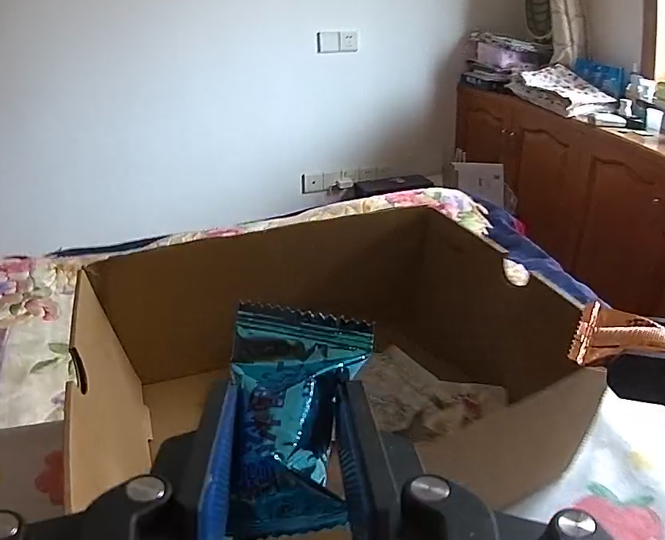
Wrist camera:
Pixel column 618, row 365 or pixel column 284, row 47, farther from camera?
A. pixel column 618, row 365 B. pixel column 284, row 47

B

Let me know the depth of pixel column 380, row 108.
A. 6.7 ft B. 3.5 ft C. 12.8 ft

A

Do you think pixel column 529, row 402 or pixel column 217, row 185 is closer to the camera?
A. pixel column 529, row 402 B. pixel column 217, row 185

A

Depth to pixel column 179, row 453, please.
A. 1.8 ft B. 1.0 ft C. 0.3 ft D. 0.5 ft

C

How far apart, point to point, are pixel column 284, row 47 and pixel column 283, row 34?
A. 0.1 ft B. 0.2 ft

B

